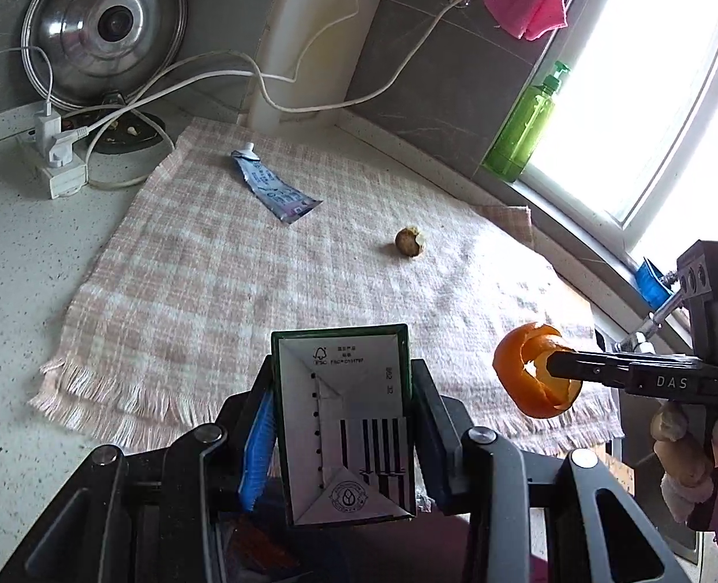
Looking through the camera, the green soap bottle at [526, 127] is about 61.7 cm away.
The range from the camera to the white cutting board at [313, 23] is 45.1 cm.
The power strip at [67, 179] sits 28.5 cm from the camera.
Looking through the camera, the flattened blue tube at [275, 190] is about 43.5 cm away.
